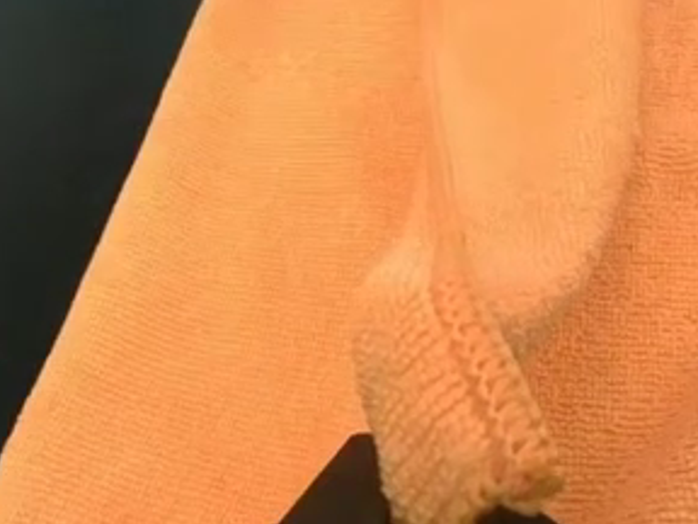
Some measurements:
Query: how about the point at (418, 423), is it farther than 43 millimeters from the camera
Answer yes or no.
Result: Yes
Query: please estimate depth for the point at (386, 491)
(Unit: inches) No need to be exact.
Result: 3
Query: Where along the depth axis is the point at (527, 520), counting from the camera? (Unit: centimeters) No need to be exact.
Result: 8
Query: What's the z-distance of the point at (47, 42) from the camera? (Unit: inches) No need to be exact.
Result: 11
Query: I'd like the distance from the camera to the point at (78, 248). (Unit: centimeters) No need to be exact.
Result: 24
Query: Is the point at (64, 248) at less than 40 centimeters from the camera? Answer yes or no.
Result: Yes
